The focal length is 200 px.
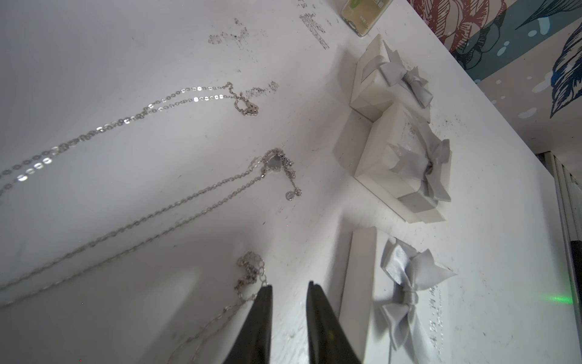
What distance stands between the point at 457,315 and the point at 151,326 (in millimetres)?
236

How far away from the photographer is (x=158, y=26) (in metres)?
0.149

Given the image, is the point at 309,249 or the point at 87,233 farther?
the point at 309,249

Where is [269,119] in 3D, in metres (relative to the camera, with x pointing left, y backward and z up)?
(0.016, -0.164, 0.043)

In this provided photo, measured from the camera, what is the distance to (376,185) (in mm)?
174

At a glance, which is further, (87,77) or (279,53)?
(279,53)

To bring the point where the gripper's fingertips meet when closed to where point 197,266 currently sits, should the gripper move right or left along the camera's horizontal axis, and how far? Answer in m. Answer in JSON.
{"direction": "left", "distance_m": 0.051}

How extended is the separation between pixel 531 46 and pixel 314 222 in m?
0.549

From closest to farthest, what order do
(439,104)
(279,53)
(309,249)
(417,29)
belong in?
1. (309,249)
2. (279,53)
3. (439,104)
4. (417,29)

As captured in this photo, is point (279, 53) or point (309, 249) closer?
point (309, 249)

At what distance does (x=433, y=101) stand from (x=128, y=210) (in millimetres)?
367

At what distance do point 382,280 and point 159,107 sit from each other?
175mm

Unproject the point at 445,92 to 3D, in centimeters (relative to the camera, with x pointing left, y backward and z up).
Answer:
(-24.6, -32.2, 12.6)

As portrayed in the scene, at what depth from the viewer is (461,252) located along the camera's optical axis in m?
0.212

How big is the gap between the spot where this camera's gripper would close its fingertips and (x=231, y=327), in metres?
0.042

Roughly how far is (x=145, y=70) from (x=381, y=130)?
18.4cm

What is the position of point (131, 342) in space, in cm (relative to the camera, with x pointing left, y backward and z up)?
(7.2, -9.2, -7.0)

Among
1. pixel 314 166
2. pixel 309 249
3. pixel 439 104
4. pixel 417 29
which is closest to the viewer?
pixel 309 249

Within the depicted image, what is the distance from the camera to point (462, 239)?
22.0 centimetres

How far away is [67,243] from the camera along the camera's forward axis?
0.308 ft

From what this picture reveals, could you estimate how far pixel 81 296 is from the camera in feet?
0.297

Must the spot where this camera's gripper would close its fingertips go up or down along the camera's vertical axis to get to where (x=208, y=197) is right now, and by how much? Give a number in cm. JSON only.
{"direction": "up", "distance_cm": 3.9}

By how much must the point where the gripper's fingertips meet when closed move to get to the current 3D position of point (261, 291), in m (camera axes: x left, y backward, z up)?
(0.013, 0.006, 0.004)

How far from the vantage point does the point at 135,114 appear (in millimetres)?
124

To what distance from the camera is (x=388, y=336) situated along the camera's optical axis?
4.62 inches

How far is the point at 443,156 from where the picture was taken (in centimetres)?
17.8

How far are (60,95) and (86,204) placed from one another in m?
0.060
